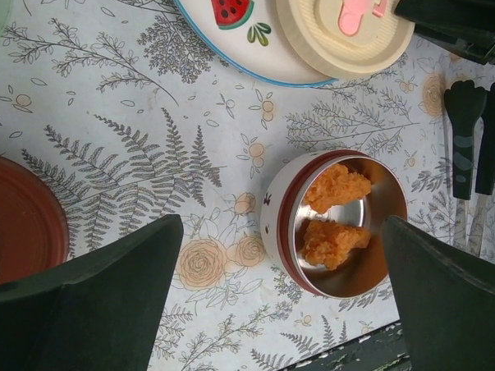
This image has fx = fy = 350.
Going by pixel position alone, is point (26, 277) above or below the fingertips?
Below.
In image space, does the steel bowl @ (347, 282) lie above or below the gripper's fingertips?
Below.
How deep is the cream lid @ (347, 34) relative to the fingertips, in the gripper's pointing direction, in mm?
171
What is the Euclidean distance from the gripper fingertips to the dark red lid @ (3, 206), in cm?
16.8
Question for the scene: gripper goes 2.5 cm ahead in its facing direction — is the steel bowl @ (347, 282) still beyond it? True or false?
True.
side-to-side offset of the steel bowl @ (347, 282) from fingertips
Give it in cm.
right: 5.2
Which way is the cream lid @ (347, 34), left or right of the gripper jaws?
right
